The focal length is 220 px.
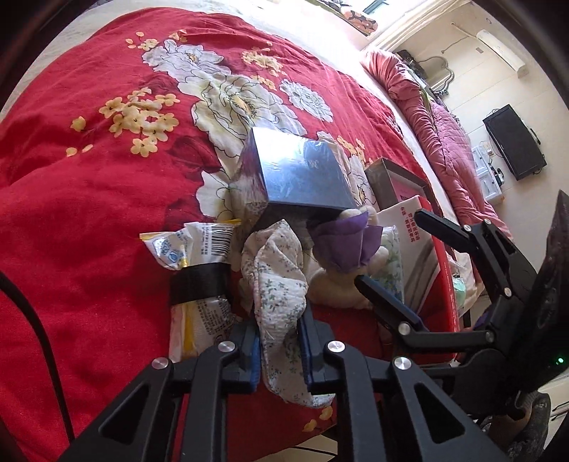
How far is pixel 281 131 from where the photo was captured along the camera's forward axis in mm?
240

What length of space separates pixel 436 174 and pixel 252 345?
92.2 cm

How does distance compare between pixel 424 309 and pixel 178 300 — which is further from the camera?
pixel 424 309

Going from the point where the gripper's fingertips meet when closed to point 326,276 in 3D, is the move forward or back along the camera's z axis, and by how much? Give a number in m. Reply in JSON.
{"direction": "forward", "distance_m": 0.041}

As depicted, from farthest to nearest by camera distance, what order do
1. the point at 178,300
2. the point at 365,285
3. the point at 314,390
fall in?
1. the point at 365,285
2. the point at 178,300
3. the point at 314,390

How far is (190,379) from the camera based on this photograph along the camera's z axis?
64 millimetres

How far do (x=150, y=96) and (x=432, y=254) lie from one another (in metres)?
0.33

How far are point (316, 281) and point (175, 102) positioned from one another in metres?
0.23

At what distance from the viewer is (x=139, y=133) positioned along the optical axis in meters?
0.14

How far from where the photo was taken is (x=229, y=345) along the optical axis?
7.9 centimetres

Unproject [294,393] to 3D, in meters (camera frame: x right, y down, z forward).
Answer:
(0.006, 0.074, 0.094)

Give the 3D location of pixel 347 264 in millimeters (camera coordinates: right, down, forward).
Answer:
(49, 12, 157)

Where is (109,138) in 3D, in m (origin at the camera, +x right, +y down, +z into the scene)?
(-0.150, -0.096, 0.127)

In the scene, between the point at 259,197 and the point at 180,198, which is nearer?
the point at 259,197

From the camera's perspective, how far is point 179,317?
0.11 meters

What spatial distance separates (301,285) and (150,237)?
0.10 m

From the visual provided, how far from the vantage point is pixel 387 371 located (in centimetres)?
6.6

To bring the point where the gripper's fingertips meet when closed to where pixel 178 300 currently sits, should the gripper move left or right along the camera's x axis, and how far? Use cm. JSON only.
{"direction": "left", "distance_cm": 6.0}

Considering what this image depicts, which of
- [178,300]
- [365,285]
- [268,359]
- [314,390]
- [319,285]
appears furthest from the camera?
[319,285]

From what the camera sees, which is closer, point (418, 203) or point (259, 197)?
point (259, 197)

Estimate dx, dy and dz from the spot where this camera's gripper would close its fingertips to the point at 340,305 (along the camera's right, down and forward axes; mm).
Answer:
(52, 16, 55)

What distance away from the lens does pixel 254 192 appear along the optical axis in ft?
0.46

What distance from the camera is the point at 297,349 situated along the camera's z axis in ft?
0.32

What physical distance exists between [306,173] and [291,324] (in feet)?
0.33

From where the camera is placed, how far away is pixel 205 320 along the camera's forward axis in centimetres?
11.6

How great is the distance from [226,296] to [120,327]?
3.03 inches

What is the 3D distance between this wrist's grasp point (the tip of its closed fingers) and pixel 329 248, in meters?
0.06
